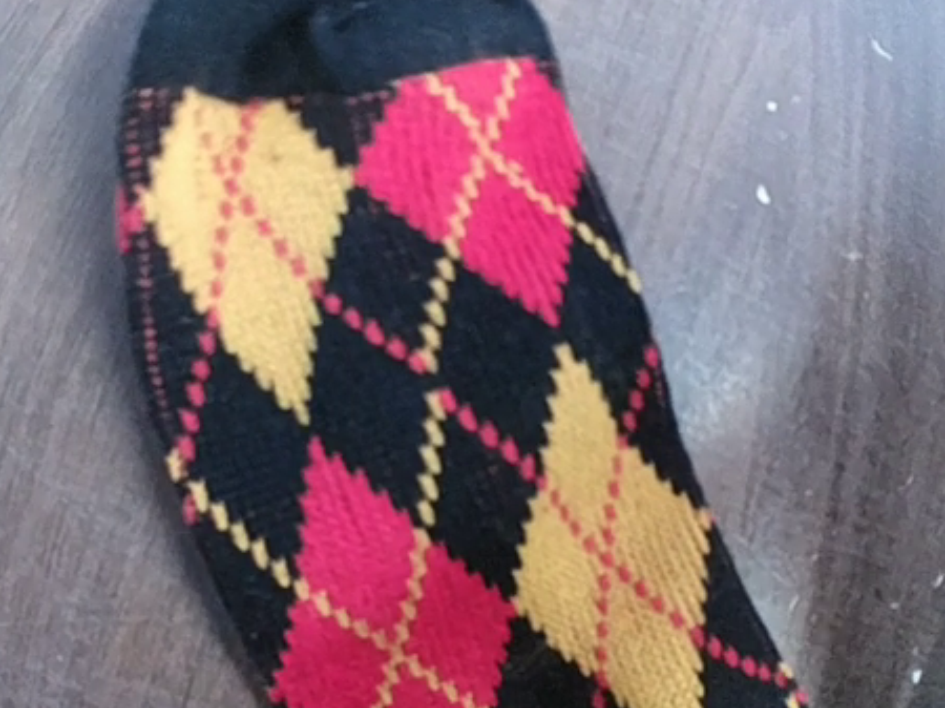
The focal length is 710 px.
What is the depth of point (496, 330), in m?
0.100
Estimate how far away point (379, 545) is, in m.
0.094
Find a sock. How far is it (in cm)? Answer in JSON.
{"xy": [446, 513], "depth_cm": 9.6}
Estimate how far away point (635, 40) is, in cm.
11.9
